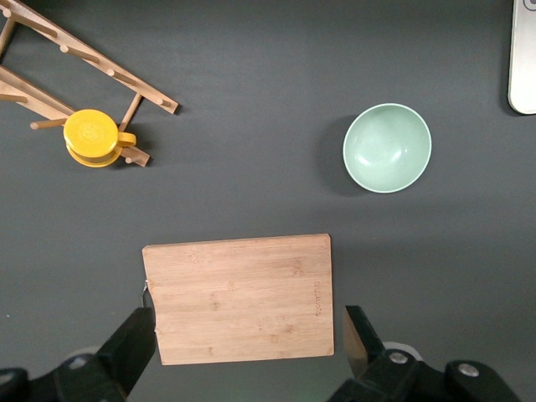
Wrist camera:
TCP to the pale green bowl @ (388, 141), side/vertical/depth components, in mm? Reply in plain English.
About 201 mm to the right, 132 mm up and 376 mm forward.

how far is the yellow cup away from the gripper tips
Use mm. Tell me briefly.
It's 386 mm.

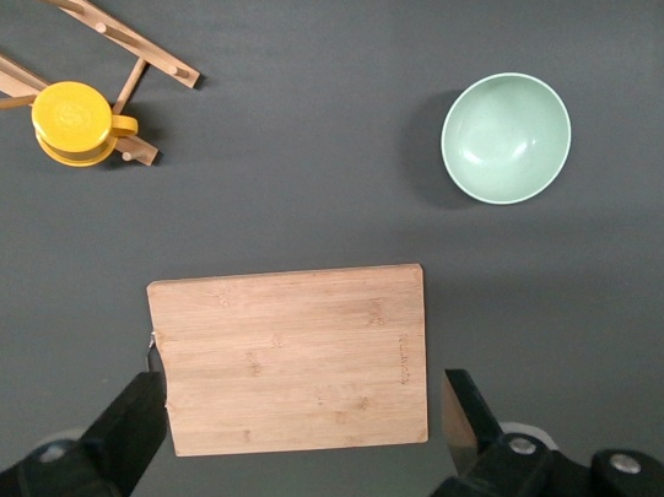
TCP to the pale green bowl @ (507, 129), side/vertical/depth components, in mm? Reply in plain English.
About 201 mm to the right, 132 mm up and 376 mm forward.

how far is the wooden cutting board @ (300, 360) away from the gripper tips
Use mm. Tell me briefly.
It's 437 mm.

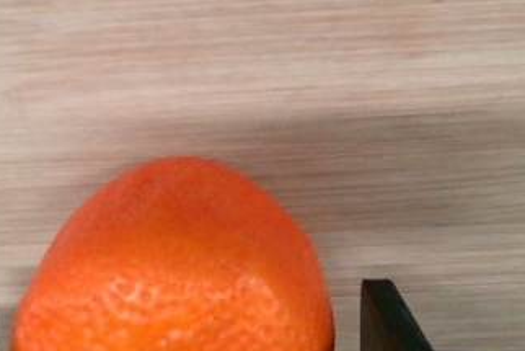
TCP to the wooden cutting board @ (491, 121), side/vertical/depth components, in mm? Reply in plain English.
About 79 mm to the right, 53 mm up and 0 mm back.

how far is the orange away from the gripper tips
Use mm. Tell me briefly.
It's 56 mm.

